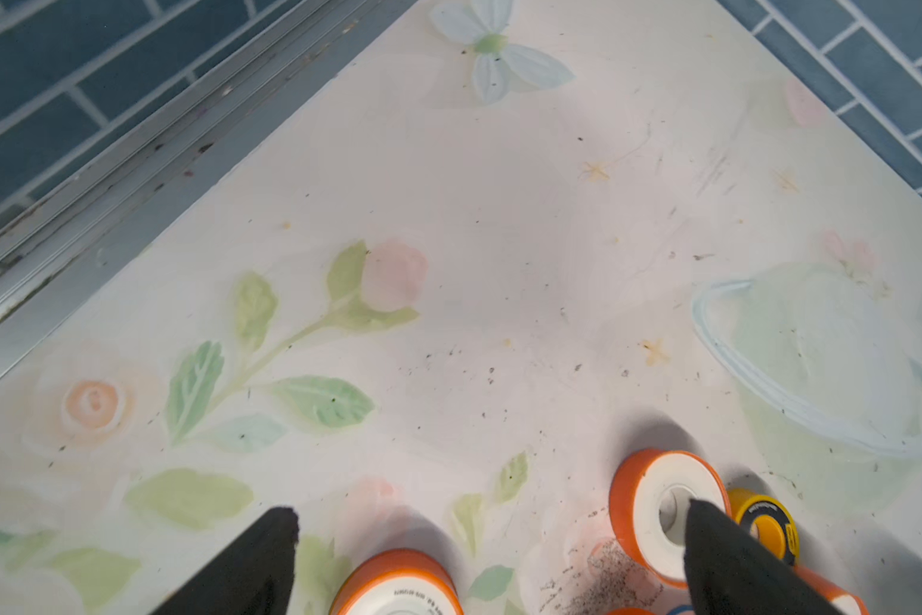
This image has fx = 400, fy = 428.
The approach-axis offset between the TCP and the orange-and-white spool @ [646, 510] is 4 in.
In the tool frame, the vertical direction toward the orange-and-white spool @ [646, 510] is down.
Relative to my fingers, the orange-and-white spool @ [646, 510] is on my right.
